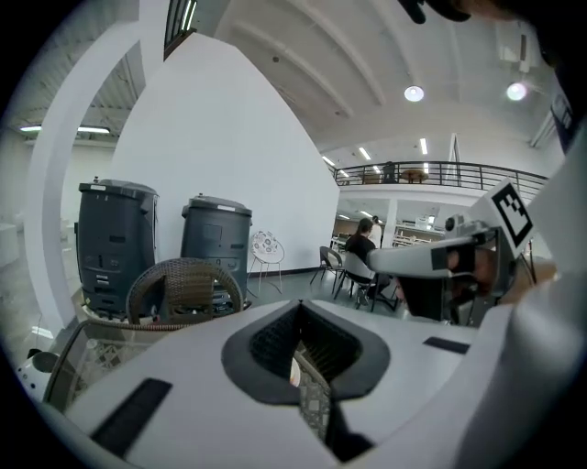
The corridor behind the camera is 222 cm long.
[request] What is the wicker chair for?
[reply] Sitting on
[request] From the camera's point of view, is the spot at (184,288) or the surface at (294,222) farther away?
[reply] Farther: the surface at (294,222)
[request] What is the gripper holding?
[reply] Nothing clearly visible
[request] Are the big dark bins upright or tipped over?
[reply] The big dark bins are upright.
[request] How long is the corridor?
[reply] The corridor is 222 cm long.
